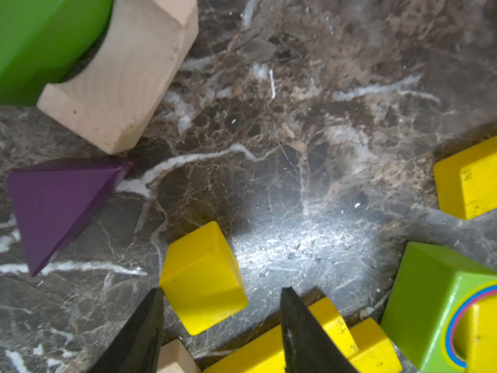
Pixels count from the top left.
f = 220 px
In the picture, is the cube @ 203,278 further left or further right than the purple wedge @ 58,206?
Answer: right
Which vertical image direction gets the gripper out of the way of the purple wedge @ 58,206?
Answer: down
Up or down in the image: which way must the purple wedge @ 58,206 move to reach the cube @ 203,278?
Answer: down
